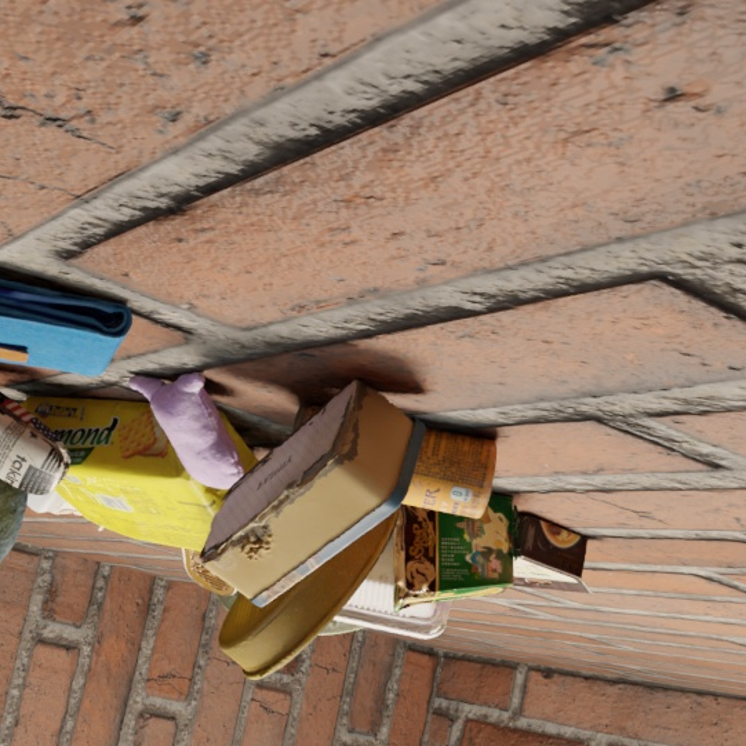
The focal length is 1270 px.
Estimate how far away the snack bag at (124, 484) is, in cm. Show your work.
Endpoints: (23, 404), (223, 497)
True span ~ 19.3 cm
Apparent span = sqrt((223 - 23)**2 + (497 - 404)**2) = 221 px
Distance = focal length * true span / apparent span = 1270 * 19.3 / 221 = 110.9 cm
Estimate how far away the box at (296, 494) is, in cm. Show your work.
Endpoints: (208, 581), (404, 412)
True span ~ 17.4 cm
Apparent span = sqrt((404 - 208)**2 + (581 - 412)**2) = 259 px
Distance = focal length * true span / apparent span = 1270 * 17.4 / 259 = 85.3 cm
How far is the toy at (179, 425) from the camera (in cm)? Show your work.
Endpoints: (145, 376), (224, 493)
True span ~ 10.6 cm
Apparent span = sqrt((224 - 145)**2 + (493 - 376)**2) = 141 px
Distance = focal length * true span / apparent span = 1270 * 10.6 / 141 = 95.5 cm
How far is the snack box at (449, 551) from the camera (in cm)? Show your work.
Endpoints: (395, 551), (513, 551)
True span ~ 10.7 cm
Apparent span = 513 - 395 = 118 px
Distance = focal length * true span / apparent span = 1270 * 10.7 / 118 = 115.2 cm
